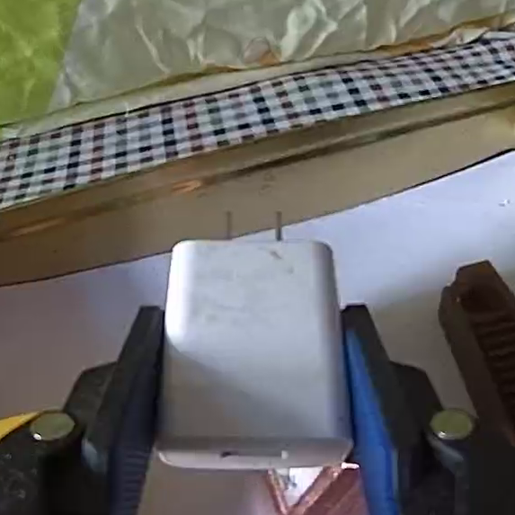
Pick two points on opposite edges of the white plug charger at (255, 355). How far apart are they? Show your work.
Actual size ≈ 3.6 cm
Edges: (164, 351), (344, 359)
Size in the image = √((344 − 164)² + (359 − 351)²) = 180 px
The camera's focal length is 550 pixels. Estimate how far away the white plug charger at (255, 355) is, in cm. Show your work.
Distance from the camera = focal length × actual size / size in the image = 550 × 3.6 / 180 = 11.0 cm
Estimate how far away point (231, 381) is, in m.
0.10
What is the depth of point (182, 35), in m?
0.31
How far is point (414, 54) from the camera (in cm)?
35.9
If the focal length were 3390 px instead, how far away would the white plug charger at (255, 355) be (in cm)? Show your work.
Distance from the camera = focal length × actual size / size in the image = 3390 × 3.6 / 180 = 67.8 cm
